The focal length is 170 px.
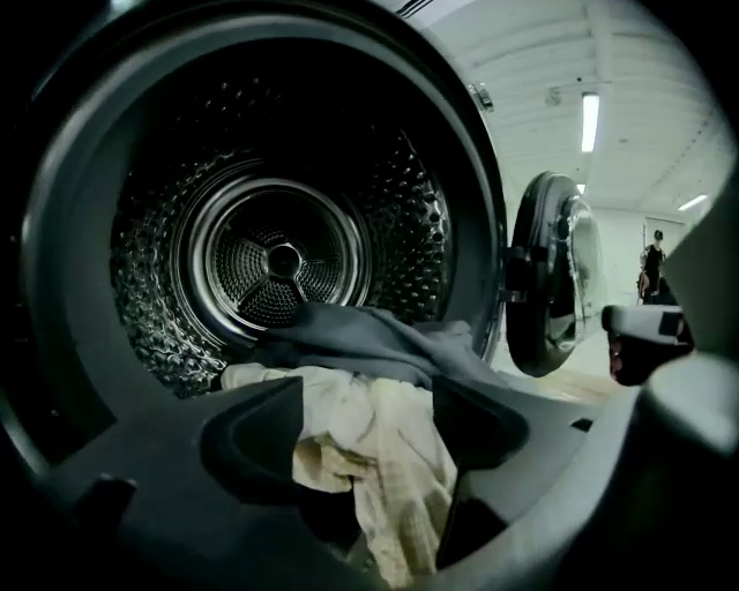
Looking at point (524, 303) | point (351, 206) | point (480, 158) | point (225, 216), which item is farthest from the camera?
point (351, 206)

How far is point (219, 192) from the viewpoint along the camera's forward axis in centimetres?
31.2

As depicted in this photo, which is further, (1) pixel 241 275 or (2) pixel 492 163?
(1) pixel 241 275

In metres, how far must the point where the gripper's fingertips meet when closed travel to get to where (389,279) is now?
0.465

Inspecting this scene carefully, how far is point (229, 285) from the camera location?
0.388m

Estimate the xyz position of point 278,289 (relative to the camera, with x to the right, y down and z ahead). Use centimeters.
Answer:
(-26.8, -1.4, 47.3)

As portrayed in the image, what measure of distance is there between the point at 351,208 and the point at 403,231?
0.197 m

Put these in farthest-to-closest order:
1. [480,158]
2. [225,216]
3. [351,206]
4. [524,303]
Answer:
[351,206]
[225,216]
[524,303]
[480,158]

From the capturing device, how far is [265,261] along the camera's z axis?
0.439 m

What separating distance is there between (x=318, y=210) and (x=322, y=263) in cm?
17.1

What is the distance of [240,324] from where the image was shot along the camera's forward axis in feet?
1.333

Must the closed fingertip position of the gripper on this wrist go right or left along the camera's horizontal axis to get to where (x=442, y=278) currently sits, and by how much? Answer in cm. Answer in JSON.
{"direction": "right", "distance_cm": 16.8}

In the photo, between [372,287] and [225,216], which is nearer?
[225,216]

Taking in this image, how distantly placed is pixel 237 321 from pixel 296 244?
0.909 feet

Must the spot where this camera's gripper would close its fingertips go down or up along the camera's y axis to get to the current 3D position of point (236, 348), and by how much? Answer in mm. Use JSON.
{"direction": "down", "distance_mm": 86}

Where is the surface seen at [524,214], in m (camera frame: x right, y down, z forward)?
(0.246, -0.128, 0.210)

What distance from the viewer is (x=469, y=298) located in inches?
10.28

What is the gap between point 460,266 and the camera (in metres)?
0.277

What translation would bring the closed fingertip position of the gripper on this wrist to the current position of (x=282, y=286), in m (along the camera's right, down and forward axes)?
(-0.267, -0.074, 0.368)

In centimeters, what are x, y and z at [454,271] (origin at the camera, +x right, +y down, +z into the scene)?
(15.1, -4.0, 29.6)

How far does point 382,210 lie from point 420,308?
303 millimetres

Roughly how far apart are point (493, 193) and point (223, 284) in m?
0.603

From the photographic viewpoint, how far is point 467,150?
0.515ft

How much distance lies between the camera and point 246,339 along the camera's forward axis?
1.330 feet

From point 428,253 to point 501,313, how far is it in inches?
9.35

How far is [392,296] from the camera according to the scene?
1.796ft

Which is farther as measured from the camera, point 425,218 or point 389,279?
point 389,279
